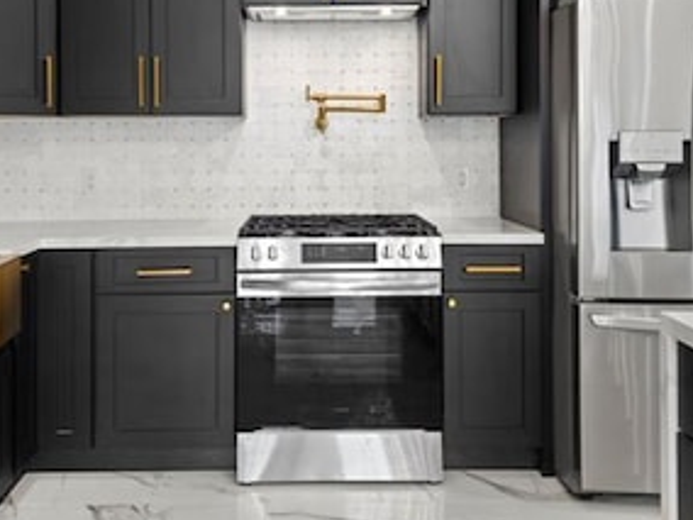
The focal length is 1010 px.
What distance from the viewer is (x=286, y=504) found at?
11.5 ft

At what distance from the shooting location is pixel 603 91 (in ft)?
11.2

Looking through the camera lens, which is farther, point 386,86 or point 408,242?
point 386,86

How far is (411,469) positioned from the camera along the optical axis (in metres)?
3.71

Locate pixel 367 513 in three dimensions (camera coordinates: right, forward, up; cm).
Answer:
(7, 341, -84)

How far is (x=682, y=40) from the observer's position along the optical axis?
3.38 meters

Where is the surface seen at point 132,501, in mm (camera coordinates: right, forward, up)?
(-735, 3498, -827)

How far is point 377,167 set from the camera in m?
4.39

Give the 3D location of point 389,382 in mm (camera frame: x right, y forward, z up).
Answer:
(153, 3704, -440)

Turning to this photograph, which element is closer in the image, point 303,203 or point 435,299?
point 435,299

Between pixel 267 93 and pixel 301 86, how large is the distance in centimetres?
15

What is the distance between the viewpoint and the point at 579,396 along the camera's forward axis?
3.61 meters

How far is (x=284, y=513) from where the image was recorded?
11.2 feet

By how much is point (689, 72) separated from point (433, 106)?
100 centimetres

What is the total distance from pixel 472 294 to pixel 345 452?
0.74 metres

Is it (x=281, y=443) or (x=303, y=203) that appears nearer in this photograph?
(x=281, y=443)

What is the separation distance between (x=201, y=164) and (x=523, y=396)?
1682mm

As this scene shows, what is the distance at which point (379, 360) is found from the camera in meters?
3.69

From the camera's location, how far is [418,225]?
3868 mm

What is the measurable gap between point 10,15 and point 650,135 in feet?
7.69

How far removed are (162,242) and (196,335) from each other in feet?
1.21
